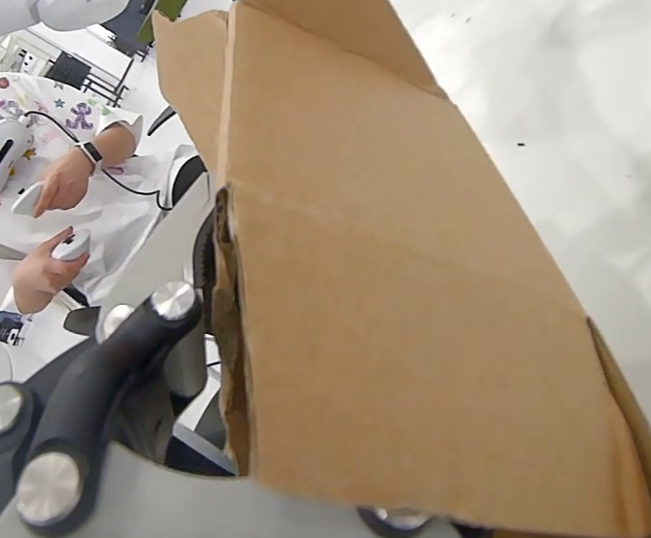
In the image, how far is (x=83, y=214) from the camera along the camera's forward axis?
79.3 cm

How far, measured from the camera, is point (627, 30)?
0.815ft

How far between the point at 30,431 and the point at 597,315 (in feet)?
0.760

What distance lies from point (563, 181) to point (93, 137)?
0.819 metres

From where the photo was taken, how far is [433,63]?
1.165 ft

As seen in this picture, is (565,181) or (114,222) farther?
(114,222)

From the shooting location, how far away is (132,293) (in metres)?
0.087

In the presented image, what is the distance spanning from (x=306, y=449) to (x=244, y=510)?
11mm

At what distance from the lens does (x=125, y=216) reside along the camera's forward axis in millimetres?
813

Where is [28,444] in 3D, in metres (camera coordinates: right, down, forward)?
(-0.042, 0.026, 0.066)

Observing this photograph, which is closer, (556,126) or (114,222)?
(556,126)

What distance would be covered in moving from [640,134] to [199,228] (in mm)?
234

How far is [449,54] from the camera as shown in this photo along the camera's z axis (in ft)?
1.128

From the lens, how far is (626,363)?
0.706 feet

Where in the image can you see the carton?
(379, 259)

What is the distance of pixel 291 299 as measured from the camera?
8.1 centimetres

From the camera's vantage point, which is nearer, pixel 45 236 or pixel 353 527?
pixel 353 527

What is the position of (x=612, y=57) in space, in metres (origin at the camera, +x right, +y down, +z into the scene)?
(0.159, -0.115, 0.253)
